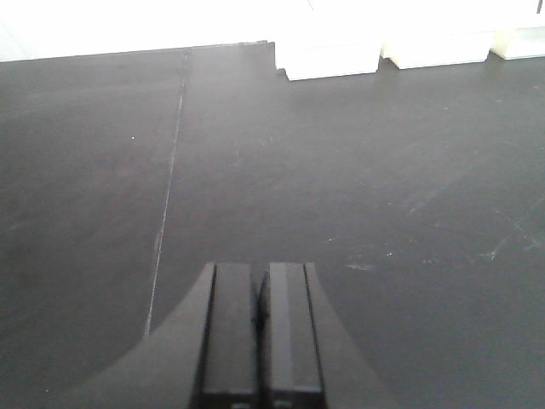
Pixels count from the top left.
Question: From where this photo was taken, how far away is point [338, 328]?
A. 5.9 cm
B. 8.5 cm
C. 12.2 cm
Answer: B

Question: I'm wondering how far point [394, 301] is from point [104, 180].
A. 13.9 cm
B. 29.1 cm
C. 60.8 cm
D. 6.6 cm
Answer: B

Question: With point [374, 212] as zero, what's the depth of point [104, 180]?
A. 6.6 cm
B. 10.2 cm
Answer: A

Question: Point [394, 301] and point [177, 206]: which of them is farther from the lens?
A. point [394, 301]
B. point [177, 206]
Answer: B

